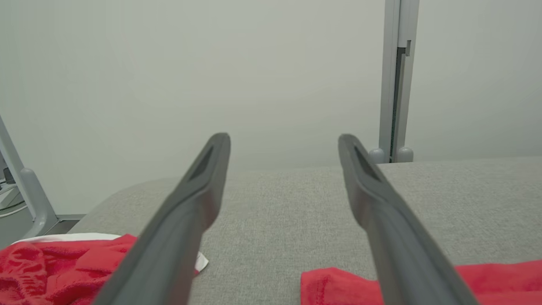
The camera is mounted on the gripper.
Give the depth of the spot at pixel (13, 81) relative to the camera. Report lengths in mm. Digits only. 705
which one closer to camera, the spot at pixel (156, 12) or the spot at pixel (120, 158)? spot at pixel (156, 12)
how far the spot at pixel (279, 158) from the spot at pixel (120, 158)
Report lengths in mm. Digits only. 426
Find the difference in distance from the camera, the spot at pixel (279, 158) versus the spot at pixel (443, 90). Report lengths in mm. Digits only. 133
